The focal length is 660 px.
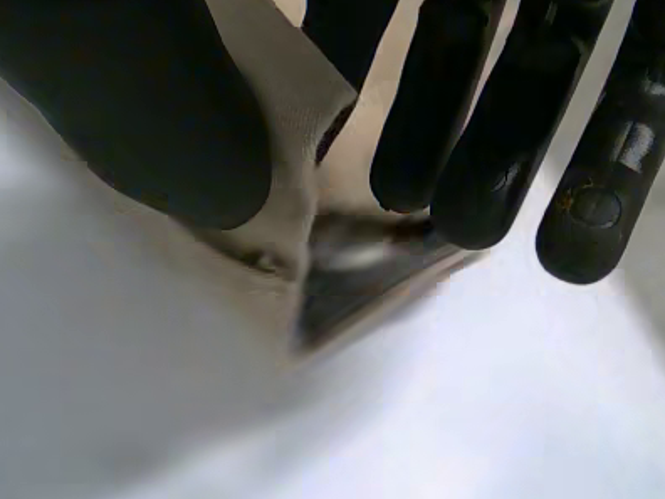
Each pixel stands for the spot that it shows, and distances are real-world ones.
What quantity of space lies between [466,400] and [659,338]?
12.30 inches

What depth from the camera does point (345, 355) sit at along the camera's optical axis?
0.26 meters

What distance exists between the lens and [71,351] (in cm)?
16.9

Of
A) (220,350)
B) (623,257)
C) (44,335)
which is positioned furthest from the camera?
(623,257)

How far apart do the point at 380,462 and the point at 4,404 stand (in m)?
0.13

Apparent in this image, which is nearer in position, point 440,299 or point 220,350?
point 220,350

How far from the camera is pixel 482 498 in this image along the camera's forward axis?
27.7 centimetres

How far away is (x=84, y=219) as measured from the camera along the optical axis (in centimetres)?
19.5

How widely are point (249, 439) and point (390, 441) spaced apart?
0.235ft

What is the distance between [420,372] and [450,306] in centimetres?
6.7

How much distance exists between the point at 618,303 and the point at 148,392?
0.48 metres

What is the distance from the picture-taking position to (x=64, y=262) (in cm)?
18.2

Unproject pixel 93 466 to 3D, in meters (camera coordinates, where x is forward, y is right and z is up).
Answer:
(0.156, -0.056, -0.051)

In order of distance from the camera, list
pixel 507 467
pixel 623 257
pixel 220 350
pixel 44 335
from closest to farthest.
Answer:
pixel 44 335
pixel 220 350
pixel 507 467
pixel 623 257

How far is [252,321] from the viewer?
0.737 feet

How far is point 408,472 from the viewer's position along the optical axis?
0.25 metres

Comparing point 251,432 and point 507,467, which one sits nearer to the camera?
point 251,432

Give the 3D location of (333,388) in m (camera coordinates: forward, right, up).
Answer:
(0.240, 0.001, -0.051)

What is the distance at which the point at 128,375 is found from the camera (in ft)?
0.58

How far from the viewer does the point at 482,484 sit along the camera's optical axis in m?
0.28

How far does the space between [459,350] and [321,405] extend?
125 mm

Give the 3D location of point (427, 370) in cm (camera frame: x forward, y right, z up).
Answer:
(29.9, 4.3, -5.5)

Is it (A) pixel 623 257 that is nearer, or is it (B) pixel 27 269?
(B) pixel 27 269
